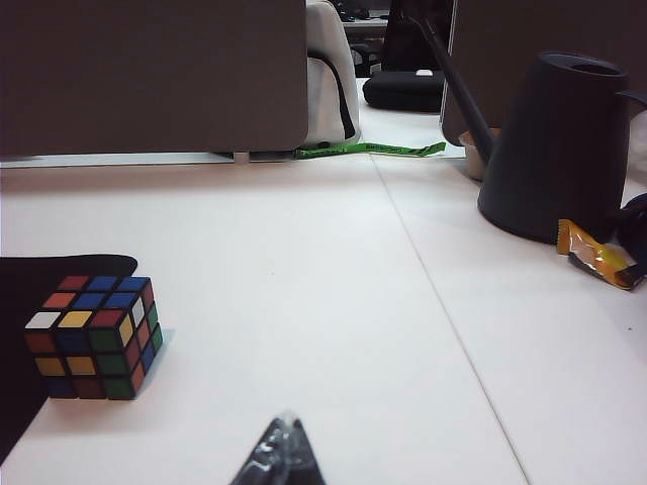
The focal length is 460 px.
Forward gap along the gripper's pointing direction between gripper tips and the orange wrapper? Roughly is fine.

309 millimeters.

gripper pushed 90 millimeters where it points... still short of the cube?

Yep.

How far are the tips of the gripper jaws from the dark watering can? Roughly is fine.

443 millimeters.

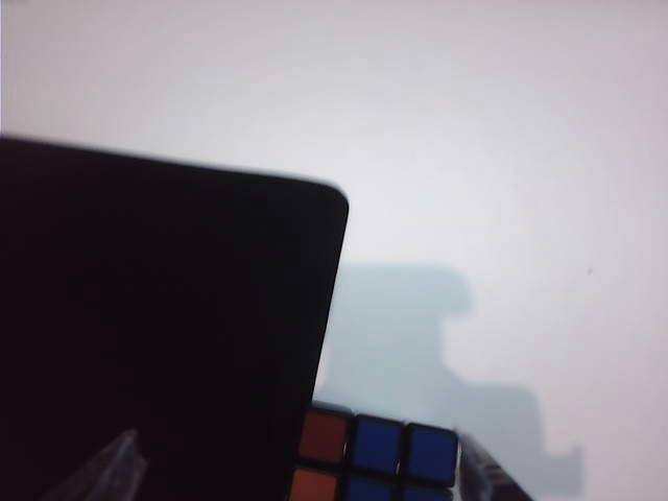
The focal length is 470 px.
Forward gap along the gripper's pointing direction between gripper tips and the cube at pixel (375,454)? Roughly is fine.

47 millimeters.

